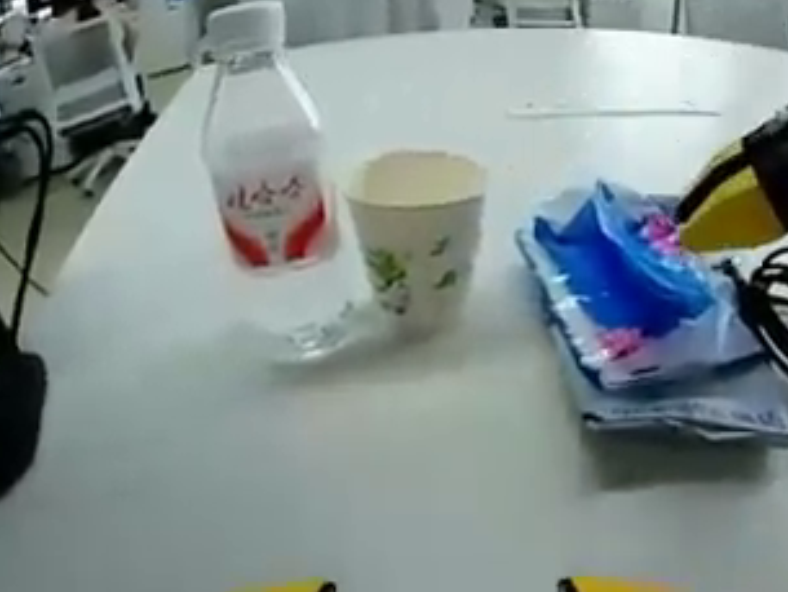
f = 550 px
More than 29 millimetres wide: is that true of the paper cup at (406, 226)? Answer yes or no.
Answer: yes
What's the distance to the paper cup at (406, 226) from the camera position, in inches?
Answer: 9.5 inches
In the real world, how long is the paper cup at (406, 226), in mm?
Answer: 95 millimetres
